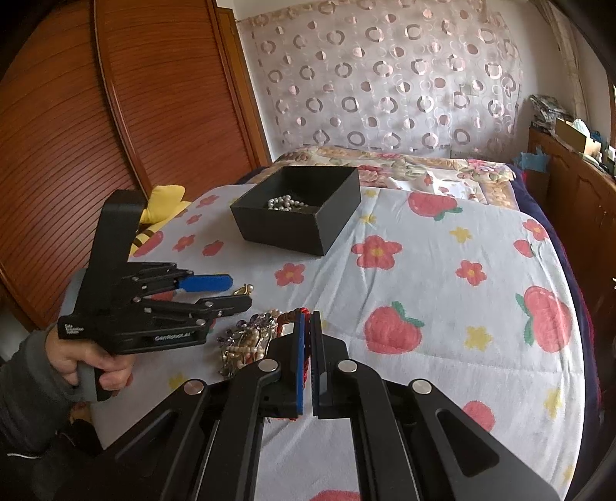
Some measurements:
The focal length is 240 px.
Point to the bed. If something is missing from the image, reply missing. <443, 270>
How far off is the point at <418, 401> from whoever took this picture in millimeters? 57 millimeters
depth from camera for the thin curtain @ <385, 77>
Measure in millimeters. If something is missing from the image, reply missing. 1377 millimeters
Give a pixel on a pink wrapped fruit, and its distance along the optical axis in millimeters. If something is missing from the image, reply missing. missing
